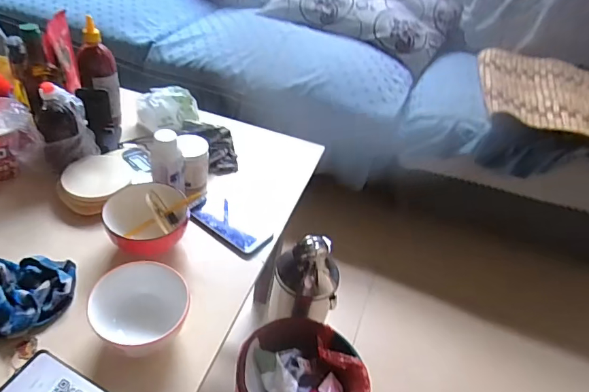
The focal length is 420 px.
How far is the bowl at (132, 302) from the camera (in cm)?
56.3
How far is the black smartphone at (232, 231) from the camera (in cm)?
74.9
